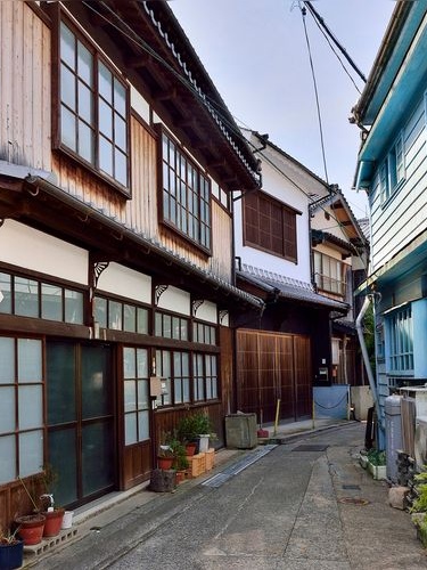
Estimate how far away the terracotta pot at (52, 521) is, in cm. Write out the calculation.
Edges: (54, 509), (52, 537)
Actual size ≈ 30.4 cm
Size in the image = √((54 − 52)² + (537 − 509)²) = 28 px
Focal length ≈ 680 px
Depth = focal length × actual size / size in the image = 680 × 30.4 / 28 = 738.3 cm
